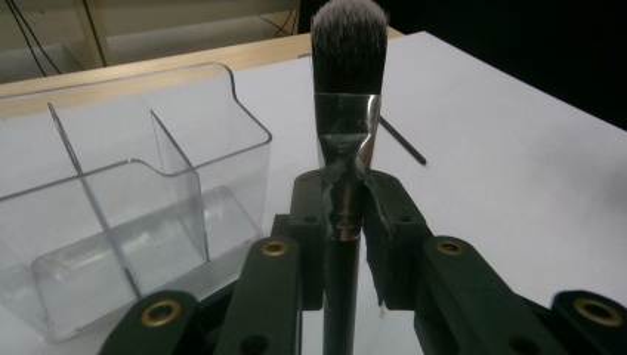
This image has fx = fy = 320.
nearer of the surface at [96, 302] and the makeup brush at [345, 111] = The makeup brush at [345, 111]
